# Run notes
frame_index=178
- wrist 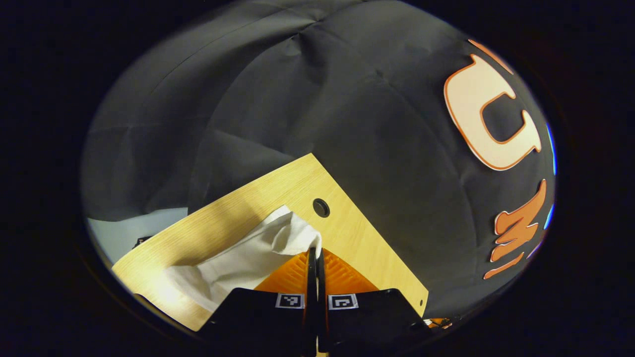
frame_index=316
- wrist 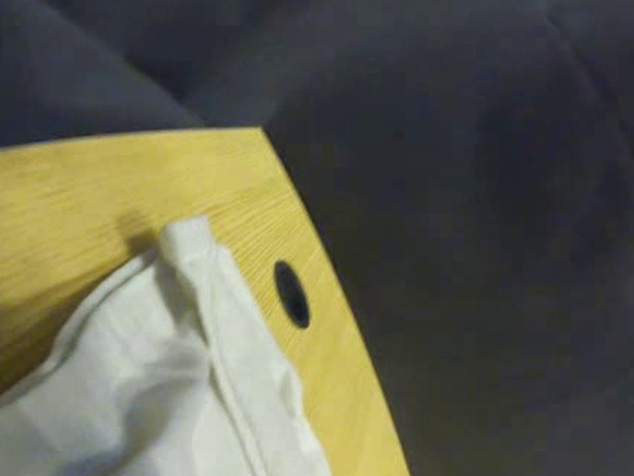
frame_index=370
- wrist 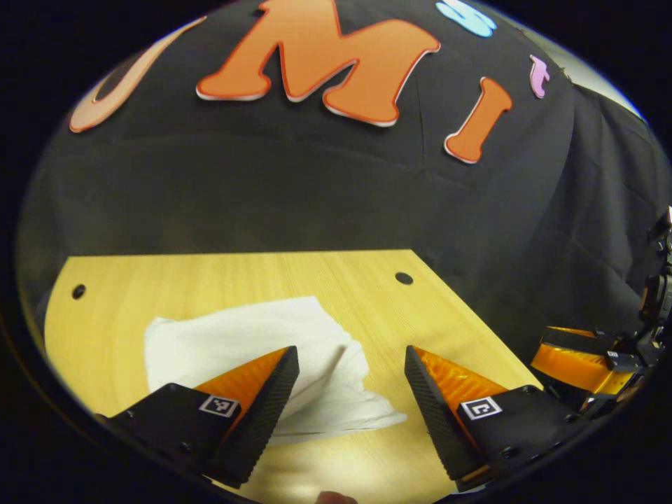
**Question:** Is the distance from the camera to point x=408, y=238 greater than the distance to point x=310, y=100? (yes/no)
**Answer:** Yes.

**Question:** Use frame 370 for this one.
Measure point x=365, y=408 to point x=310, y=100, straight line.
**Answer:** About 58.4cm.

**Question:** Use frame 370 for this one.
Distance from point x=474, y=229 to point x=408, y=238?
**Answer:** About 26.6cm.

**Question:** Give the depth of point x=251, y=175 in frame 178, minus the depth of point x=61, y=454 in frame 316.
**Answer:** 39.7cm.

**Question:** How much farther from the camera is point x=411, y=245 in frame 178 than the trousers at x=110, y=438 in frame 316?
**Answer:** 36.2cm.

